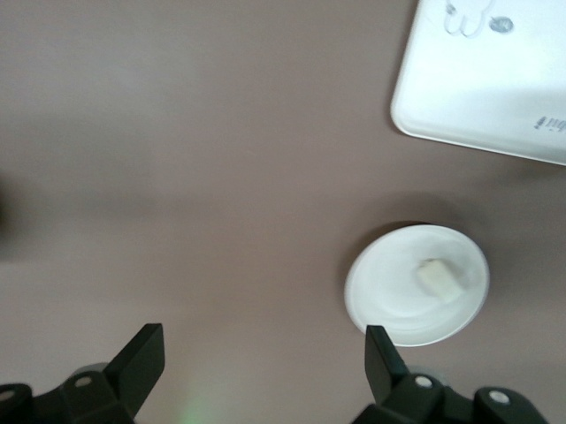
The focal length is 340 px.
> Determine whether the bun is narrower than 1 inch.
no
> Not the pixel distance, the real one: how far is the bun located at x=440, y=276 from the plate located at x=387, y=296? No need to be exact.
roughly 3 inches
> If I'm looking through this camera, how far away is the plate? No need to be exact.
roughly 20 inches
